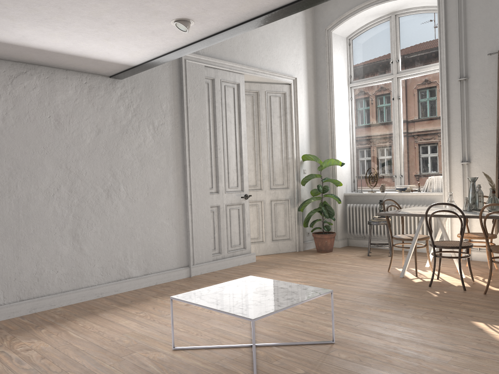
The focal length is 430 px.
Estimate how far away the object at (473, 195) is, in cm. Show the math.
Opposite edges: (473, 177), (471, 210)
Physical size ≈ 39.1 cm
Size in pixels = √((473 − 471)² + (210 − 177)²) = 33 px
Depth = focal length × physical size / size in pixels = 430 × 39.1 / 33 = 509.5 cm
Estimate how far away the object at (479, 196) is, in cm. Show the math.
Opposite edges: (479, 184), (479, 210)
Physical size ≈ 30.1 cm
Size in pixels = 210 − 184 = 26 px
Depth = focal length × physical size / size in pixels = 430 × 30.1 / 26 = 497.8 cm
